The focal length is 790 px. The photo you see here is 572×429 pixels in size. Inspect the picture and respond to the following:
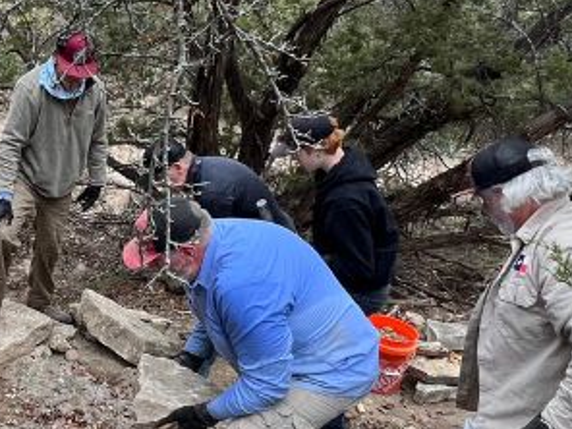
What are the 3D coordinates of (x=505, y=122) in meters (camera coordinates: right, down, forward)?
(1.47, -0.69, 6.60)

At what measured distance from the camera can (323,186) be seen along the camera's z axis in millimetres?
4776

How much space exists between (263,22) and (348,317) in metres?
2.89

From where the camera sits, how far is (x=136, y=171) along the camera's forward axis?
252 inches

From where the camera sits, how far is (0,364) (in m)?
4.29

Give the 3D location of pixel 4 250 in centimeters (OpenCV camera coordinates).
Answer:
(-167, 22, 455)

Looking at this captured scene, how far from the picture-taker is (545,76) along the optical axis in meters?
6.18

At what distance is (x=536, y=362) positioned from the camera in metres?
3.39

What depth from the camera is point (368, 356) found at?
3469 mm

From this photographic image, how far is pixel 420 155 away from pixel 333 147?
3479mm

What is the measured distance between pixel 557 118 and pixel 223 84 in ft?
7.74

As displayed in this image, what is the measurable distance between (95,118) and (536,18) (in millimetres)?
3612

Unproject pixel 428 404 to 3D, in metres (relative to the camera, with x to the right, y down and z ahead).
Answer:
(0.78, 1.17, 5.48)

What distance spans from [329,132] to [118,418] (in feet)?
6.27

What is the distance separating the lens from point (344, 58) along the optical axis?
6.72 meters

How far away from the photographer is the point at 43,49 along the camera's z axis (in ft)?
17.2

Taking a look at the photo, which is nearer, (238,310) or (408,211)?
(238,310)

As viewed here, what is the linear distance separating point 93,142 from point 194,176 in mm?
1016

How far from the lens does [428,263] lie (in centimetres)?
892
